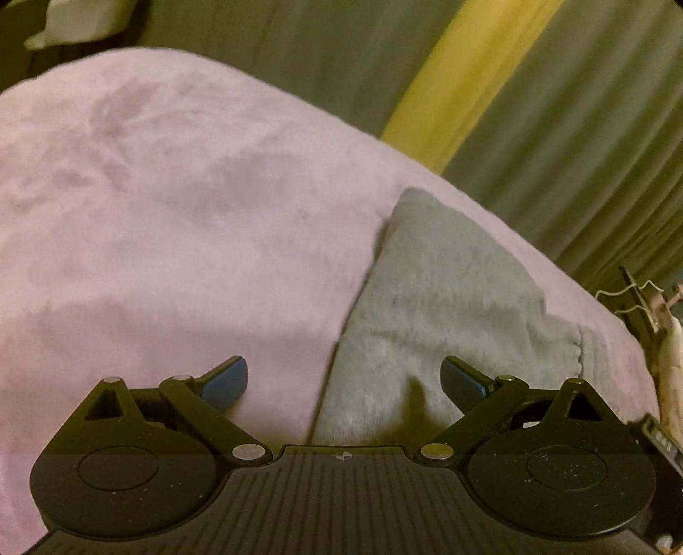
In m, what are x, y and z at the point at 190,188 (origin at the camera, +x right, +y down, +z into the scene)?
(-0.140, -0.089, 0.256)

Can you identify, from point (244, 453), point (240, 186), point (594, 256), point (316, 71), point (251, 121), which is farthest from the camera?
point (594, 256)

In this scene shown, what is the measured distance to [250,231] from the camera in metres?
0.258

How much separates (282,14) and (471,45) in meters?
0.674

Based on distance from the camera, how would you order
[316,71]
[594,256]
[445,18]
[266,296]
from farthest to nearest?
[594,256] → [316,71] → [445,18] → [266,296]

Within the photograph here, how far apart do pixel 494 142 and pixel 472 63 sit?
318 millimetres

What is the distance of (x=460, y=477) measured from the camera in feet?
0.177

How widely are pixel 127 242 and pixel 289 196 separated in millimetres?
159

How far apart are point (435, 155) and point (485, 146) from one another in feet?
0.656

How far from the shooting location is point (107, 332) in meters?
0.158

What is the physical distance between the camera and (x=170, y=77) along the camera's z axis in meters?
0.348

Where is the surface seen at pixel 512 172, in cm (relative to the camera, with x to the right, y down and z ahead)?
(64.8, -45.5, 109.2)

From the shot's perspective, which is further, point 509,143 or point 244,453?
point 509,143

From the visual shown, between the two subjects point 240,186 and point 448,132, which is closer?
point 240,186

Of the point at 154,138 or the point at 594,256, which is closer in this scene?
the point at 154,138

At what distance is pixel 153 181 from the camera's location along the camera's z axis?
0.796 feet

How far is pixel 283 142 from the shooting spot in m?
0.353

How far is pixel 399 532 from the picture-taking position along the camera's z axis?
42mm

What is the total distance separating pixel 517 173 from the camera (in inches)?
42.83

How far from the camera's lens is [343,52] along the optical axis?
916 mm

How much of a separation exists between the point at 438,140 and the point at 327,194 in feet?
3.062

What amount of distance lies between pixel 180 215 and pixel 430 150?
42.35 inches

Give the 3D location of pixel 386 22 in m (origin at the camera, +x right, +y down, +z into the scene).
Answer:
(0.134, -0.898, 0.810)
